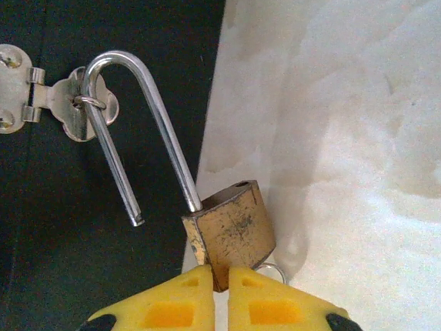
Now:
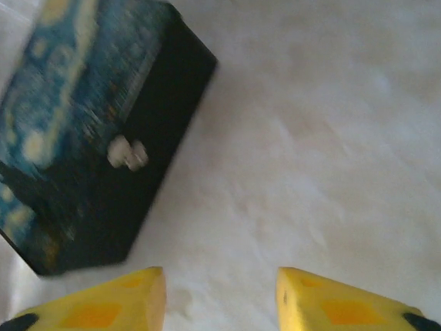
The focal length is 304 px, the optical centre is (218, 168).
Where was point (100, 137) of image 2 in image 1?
out of view
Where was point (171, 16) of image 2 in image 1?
out of view
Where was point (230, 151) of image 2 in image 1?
[323, 53]
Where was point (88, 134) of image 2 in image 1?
out of view
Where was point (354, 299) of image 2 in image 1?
on the gripper
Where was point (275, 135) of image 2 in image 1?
out of view
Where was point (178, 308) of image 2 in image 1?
out of view
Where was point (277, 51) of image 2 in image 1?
out of view
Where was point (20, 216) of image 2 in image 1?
out of view
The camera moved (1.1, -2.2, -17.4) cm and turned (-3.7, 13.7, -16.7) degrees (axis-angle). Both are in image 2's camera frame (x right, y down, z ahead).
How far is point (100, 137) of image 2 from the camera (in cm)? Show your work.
Match in image 1: out of view, so can't triangulate
Depth by eye ~ 23.8 cm
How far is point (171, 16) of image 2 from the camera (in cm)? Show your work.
Match in image 1: out of view, so can't triangulate
Depth by eye ~ 23.0 cm
